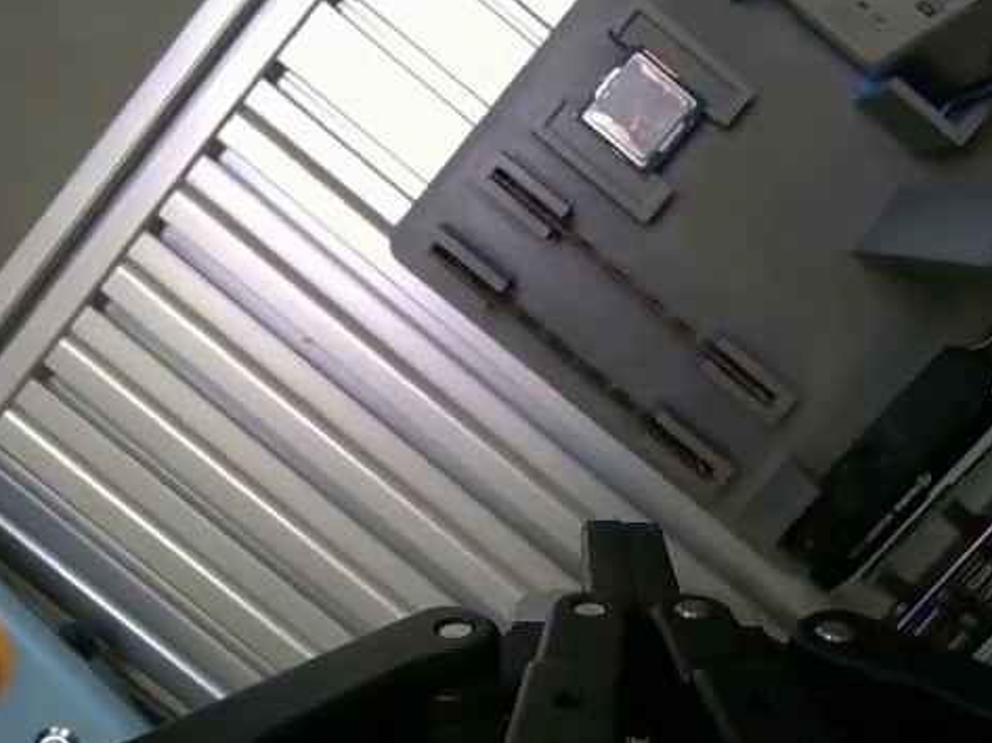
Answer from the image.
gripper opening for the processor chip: 35mm.
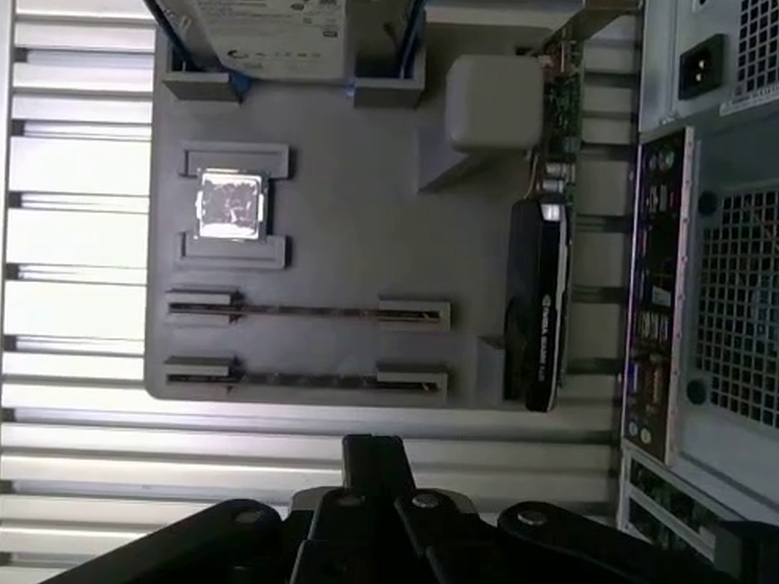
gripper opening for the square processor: 36mm.
